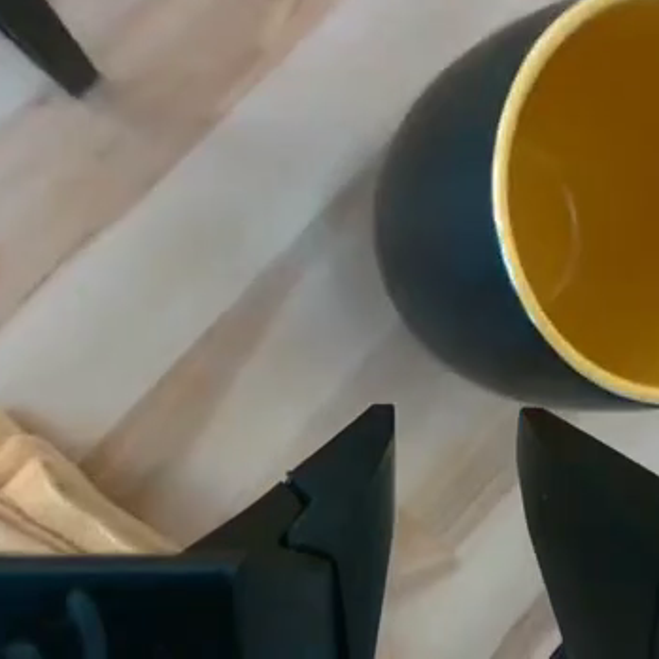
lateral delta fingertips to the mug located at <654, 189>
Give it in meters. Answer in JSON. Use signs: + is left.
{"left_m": -0.062}
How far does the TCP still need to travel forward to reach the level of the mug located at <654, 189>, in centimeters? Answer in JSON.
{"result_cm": 8.2}
